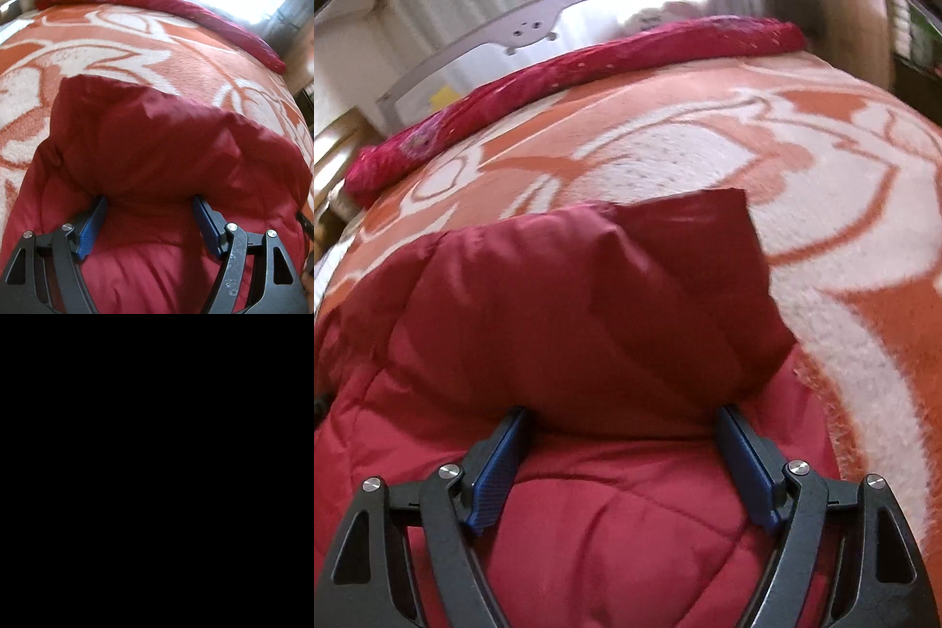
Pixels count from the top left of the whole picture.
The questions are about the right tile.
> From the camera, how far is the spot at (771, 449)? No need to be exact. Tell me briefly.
The depth of the spot at (771, 449) is 81 mm.
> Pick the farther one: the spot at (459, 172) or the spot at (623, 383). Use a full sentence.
Of the spot at (459, 172) and the spot at (623, 383), the one sitting further away is the spot at (459, 172).
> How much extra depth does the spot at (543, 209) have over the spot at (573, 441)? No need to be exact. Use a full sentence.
Measured from the camera, the spot at (543, 209) sits behind the spot at (573, 441) by 188 mm.
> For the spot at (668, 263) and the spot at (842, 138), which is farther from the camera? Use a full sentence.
Ranking the spot at (668, 263) and the spot at (842, 138) by depth, the farther comes out as the spot at (842, 138).
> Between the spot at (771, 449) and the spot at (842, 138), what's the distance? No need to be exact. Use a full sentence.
The spot at (771, 449) and the spot at (842, 138) are 373 mm apart.
